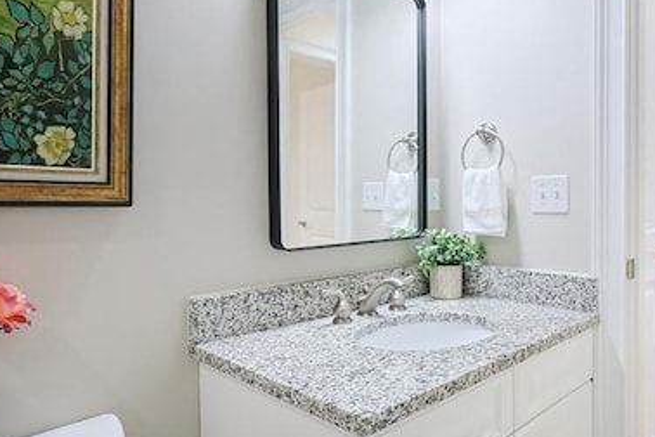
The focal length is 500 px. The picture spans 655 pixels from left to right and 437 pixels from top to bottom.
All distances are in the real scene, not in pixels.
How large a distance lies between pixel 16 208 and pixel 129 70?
36cm

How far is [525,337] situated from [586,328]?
1.05 ft

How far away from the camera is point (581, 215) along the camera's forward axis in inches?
58.0

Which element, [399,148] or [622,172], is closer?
[622,172]

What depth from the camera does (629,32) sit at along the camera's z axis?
4.51ft

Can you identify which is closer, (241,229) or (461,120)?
(241,229)

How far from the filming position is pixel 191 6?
3.94 ft

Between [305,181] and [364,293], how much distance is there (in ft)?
1.34

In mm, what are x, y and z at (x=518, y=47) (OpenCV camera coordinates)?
(643, -570, 1600)

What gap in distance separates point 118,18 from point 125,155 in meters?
0.29

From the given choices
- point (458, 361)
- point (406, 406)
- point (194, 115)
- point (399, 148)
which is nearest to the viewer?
point (406, 406)

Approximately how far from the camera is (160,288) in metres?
1.16

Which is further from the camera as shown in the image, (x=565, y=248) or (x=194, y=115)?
(x=565, y=248)

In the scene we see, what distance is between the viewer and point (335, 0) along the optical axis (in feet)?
4.90

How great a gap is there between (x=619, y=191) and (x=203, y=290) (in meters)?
1.19

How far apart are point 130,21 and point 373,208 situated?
0.88 metres

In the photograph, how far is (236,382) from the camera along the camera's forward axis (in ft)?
3.57

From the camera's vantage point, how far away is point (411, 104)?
1737 millimetres

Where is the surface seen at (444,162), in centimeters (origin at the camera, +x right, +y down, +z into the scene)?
(45, -21, 184)

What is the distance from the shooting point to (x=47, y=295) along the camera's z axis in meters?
1.01

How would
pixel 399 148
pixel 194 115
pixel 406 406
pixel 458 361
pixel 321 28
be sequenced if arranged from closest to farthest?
1. pixel 406 406
2. pixel 458 361
3. pixel 194 115
4. pixel 321 28
5. pixel 399 148

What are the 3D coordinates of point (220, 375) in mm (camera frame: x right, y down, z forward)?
(-234, 351, 1140)

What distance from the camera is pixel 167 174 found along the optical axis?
117cm
